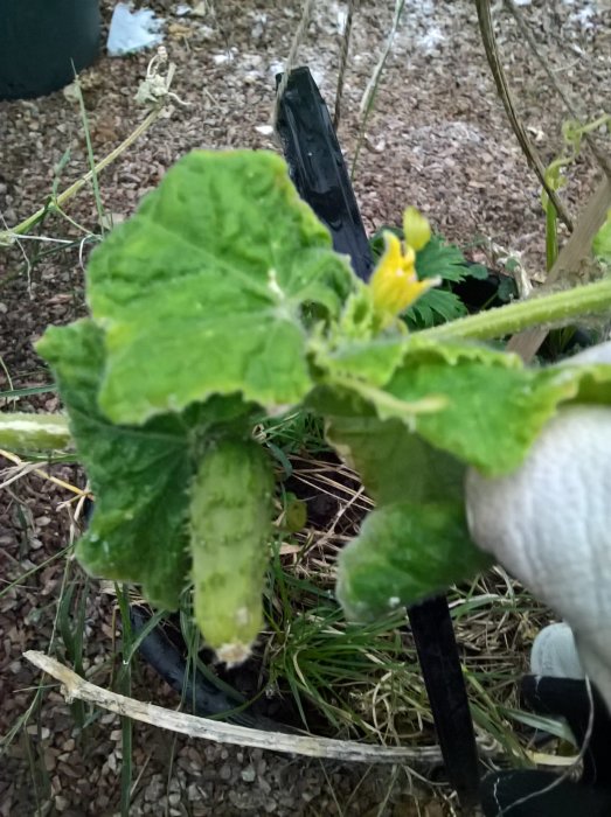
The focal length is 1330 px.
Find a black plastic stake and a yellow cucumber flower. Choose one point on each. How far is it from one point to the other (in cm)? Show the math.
Black plastic stake: at (347, 237), depth ≈ 63.2 cm
Yellow cucumber flower: at (400, 271), depth ≈ 44.4 cm
Difference across the image ≈ 3.7 cm
Depth difference = 63.2 − 44.4 = 18.8 cm
Total distance = √(difference across the image² + depth difference²) = √(3.7² + 18.8²) = 19.2 cm
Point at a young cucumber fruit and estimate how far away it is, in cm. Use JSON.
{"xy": [230, 545], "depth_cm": 43.1}
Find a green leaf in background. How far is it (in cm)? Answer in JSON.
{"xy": [124, 474], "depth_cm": 48.0}
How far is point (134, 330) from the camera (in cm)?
40.2
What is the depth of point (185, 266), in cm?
42.8
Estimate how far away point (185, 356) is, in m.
0.391
